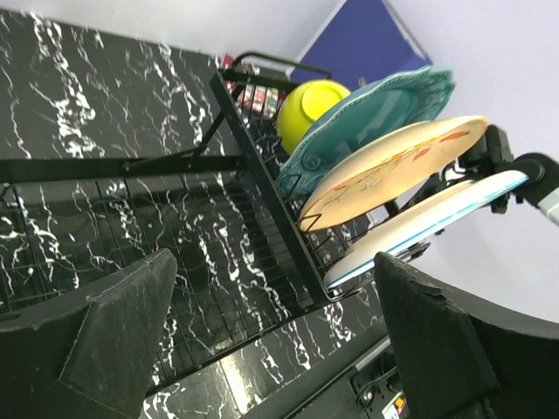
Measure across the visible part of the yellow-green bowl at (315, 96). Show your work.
Physical size ~ 9.0 cm
Edge pixels: (278, 135), (332, 81)
Size in pixels = sqrt((332 - 278)**2 + (135 - 81)**2) = 76 px
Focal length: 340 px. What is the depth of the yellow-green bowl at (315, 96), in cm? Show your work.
Distance = focal length * physical size / size in pixels = 340 * 9.0 / 76 = 40.3 cm
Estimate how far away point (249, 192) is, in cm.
65.2
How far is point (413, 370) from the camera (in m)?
0.106
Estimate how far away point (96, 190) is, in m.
0.475
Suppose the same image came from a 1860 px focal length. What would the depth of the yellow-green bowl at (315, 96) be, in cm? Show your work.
Distance = focal length * physical size / size in pixels = 1860 * 9.0 / 76 = 220.3 cm
